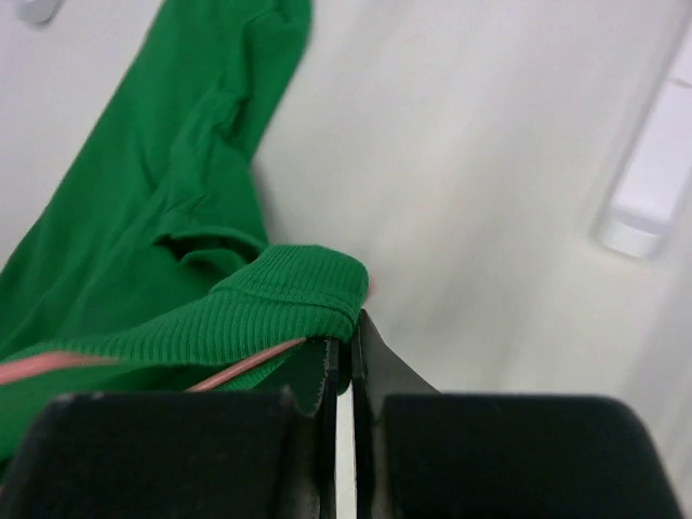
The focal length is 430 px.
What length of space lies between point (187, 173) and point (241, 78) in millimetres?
81

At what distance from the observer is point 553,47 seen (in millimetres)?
264

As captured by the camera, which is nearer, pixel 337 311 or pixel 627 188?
pixel 337 311

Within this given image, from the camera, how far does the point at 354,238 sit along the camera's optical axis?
0.275 m

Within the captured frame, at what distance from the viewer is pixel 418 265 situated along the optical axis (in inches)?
10.22

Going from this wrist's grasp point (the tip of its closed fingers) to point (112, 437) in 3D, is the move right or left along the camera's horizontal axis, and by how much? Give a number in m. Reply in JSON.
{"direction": "left", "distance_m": 0.016}

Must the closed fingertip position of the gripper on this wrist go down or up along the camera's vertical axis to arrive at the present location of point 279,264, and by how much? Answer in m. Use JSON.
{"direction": "up", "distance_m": 0.019}

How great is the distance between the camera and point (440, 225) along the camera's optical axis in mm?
261

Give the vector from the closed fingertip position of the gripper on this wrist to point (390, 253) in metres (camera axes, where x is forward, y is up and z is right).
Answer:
(0.117, 0.026, 0.027)

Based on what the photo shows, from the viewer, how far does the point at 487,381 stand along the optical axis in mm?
236

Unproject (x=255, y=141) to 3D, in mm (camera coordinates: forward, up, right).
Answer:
(309, 90, -69)

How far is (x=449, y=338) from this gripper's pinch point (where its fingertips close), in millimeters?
116

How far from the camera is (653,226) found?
0.687 ft

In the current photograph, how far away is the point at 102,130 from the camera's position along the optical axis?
342 millimetres

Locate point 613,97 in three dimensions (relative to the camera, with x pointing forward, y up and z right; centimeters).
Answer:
(24.8, 9.9, 15.6)

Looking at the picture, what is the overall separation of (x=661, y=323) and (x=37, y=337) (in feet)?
1.320

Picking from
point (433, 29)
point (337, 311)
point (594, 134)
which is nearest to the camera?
point (337, 311)

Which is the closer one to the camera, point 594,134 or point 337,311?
point 337,311

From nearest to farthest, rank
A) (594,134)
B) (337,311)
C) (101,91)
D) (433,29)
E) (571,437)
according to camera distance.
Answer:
(571,437) < (337,311) < (594,134) < (433,29) < (101,91)

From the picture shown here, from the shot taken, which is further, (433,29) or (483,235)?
(433,29)

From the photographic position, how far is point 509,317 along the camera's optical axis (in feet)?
0.786

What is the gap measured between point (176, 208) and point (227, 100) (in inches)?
3.46

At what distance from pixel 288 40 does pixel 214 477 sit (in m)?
0.338

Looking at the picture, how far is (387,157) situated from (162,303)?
0.583ft

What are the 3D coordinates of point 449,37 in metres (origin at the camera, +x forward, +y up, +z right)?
(0.285, 0.154, 0.067)

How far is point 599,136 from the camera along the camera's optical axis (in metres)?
0.245

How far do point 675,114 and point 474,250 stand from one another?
0.124 m
